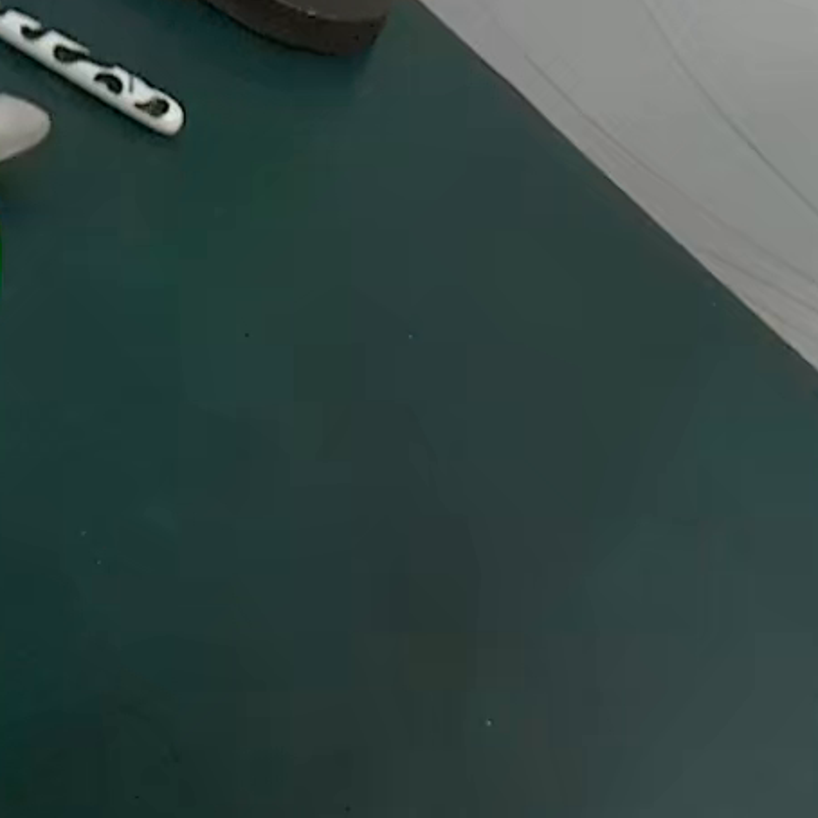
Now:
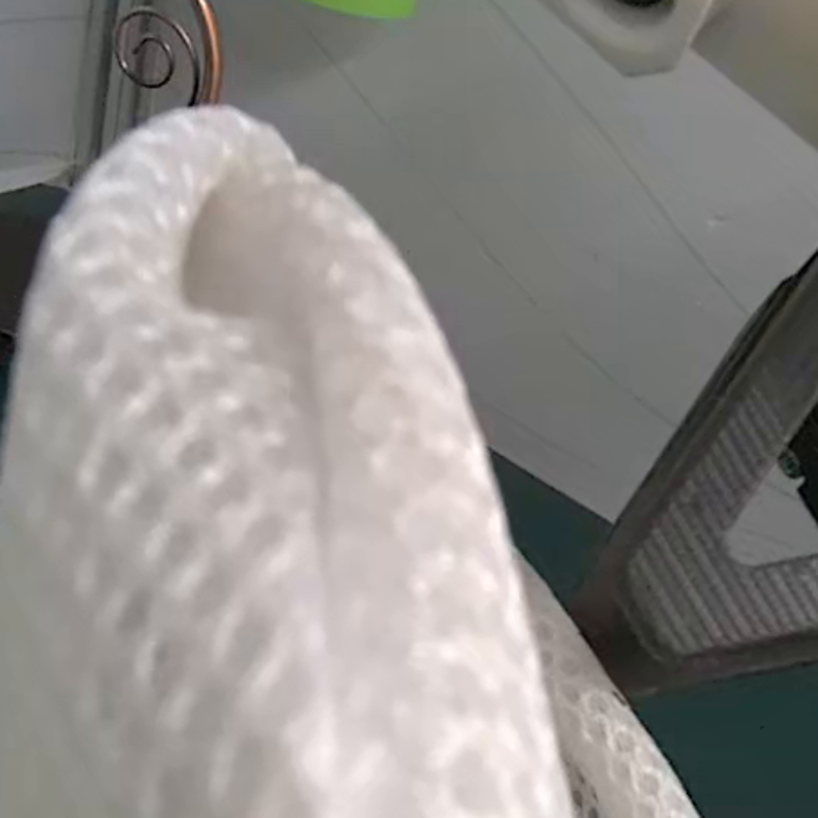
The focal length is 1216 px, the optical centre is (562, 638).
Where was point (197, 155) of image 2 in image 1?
moved
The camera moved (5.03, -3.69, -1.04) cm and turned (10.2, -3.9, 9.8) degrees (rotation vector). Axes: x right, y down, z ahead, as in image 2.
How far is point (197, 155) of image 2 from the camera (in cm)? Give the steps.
In image 1: it moved, so can't triangulate
Depth ≈ 9.7 cm
